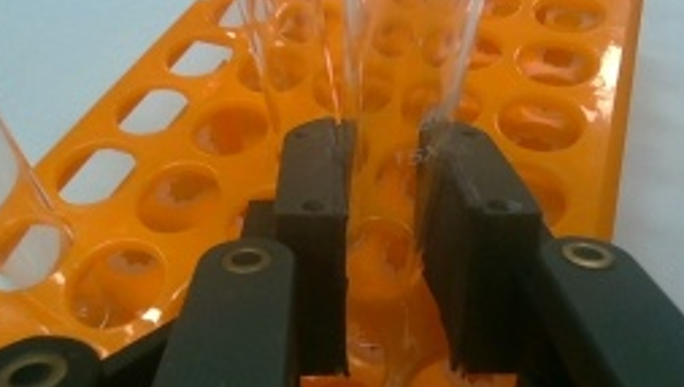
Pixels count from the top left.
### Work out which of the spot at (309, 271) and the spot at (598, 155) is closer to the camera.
The spot at (309, 271)

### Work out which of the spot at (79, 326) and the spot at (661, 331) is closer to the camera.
The spot at (661, 331)

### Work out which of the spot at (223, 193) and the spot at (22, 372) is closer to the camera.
The spot at (22, 372)

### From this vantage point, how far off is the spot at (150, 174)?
5.1 inches

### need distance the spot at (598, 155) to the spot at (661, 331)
2.6 inches

